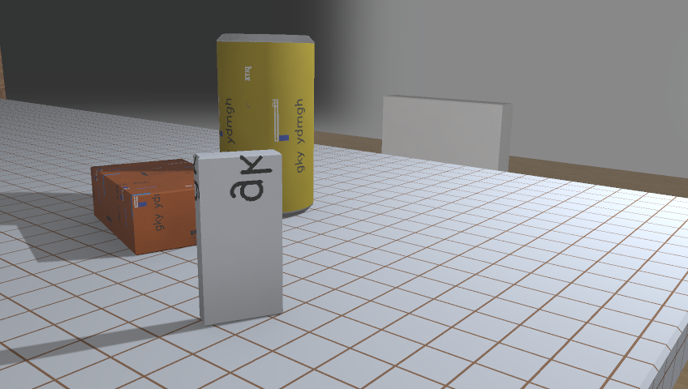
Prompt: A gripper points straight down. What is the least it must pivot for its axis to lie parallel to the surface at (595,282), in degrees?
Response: roughly 90°

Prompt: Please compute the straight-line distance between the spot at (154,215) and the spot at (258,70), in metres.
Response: roughly 0.12 meters

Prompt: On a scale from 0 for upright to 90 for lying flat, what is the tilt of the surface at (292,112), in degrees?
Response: roughly 0°

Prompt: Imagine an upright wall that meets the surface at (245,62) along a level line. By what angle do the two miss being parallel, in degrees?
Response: roughly 0°

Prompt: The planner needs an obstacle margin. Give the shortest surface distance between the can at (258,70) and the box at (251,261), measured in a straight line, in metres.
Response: roughly 0.14 meters

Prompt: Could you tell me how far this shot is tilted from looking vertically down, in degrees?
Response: roughly 76°

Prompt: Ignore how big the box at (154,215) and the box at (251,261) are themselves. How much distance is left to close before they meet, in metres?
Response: roughly 0.09 meters

